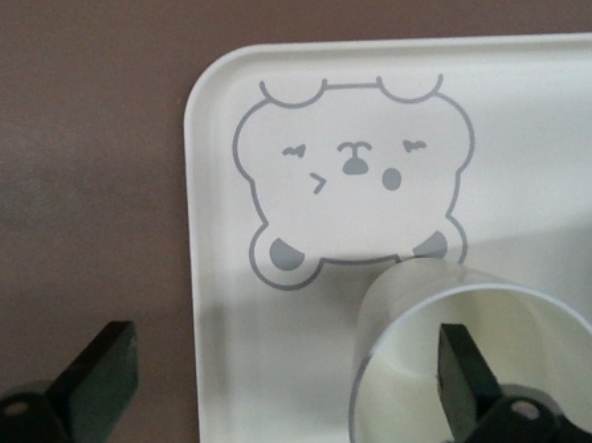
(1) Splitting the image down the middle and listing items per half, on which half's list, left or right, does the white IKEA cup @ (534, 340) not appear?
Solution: left
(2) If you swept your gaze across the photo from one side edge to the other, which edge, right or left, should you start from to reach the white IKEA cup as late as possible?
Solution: left
